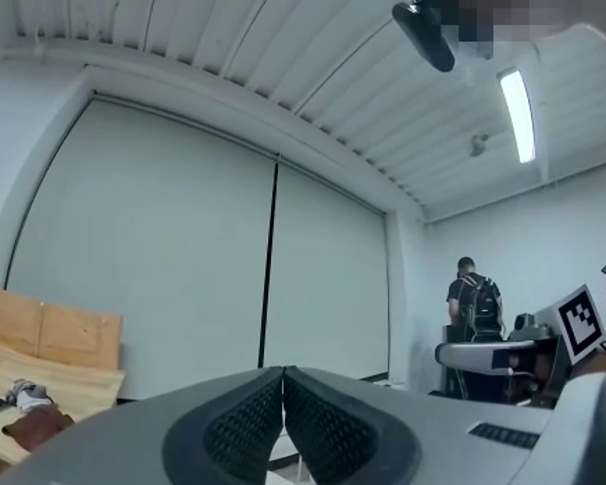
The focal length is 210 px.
Given the spot at <364, 97> and the spot at <160, 296>, return the one closer to the camera.
=> the spot at <160, 296>
Which has the lower depth value, the spot at <446, 246> or the spot at <289, 97>?
=> the spot at <289, 97>
Say the depth of the spot at <396, 255>. Give it in meters.
=> approximately 2.7 metres
How much distance lies between the spot at <289, 97> and the spot at <396, 255>, point to point? Give it in meters.
=> approximately 2.2 metres
From where this photo was taken, how far away is the spot at <396, 263>? Give it in meters.
=> approximately 2.6 metres
What's the distance from my viewpoint to the spot at <430, 318>? Give it in meters.
=> approximately 2.7 metres
Measure the straight-line distance from the spot at <446, 246> to the spot at <364, 97>. Give it in meters.
=> approximately 2.5 metres
